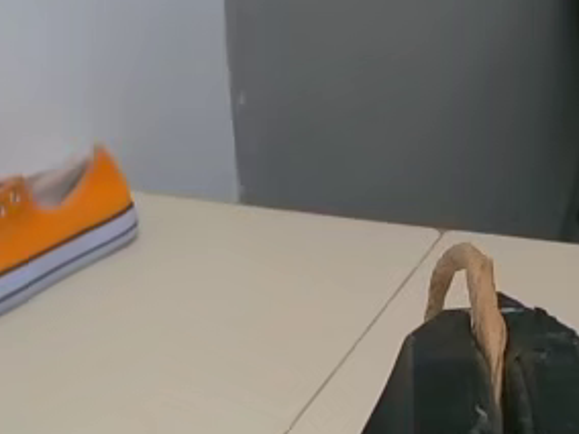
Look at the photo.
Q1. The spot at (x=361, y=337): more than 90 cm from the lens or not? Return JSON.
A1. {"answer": false}

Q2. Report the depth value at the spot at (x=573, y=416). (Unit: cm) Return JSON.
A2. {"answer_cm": 6.5}

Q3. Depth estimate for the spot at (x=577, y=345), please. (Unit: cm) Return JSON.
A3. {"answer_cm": 7.6}

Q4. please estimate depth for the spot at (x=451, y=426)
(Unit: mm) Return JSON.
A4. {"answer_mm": 65}

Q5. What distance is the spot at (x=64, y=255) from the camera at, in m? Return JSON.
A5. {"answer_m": 0.646}

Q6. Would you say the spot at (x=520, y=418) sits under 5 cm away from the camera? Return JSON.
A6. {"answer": false}

